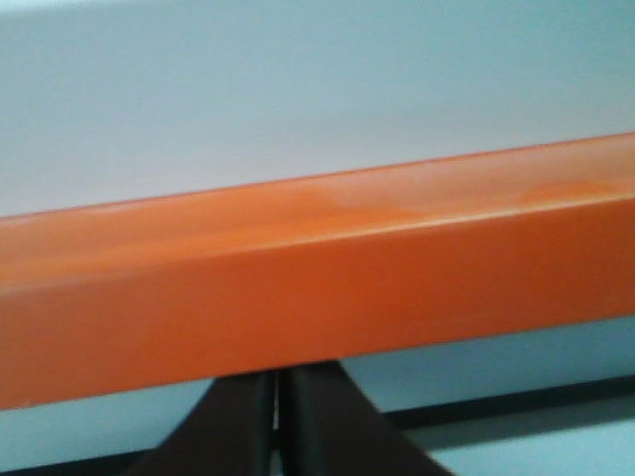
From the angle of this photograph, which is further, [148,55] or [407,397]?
[407,397]

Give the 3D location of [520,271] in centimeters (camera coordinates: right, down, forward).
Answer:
(3.2, 0.5, 9.8)

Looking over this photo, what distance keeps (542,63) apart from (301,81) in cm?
4.7

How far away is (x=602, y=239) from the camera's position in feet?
0.323

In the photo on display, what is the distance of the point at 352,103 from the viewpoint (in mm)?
115

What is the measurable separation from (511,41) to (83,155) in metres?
0.084

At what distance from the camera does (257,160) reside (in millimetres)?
117

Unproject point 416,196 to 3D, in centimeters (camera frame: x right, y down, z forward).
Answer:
(1.7, -0.7, 10.2)

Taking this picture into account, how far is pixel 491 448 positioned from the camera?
0.143 meters

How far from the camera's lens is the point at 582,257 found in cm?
9.9

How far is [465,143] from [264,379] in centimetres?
6.3

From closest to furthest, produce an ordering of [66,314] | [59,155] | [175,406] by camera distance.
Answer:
[66,314] < [59,155] < [175,406]

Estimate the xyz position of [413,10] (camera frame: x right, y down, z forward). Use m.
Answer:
(0.017, -0.041, 0.108)

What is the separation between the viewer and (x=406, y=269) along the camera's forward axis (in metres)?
0.094

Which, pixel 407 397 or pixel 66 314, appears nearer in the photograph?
pixel 66 314

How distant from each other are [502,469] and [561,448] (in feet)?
0.049

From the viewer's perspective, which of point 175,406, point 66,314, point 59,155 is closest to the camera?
point 66,314

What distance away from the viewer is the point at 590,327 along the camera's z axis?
0.144 metres

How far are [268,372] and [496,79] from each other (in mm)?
71

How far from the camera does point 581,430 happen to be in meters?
0.146

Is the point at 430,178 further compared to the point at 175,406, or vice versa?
the point at 175,406

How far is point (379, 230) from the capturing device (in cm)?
9.2

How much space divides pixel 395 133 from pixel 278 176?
0.025 meters
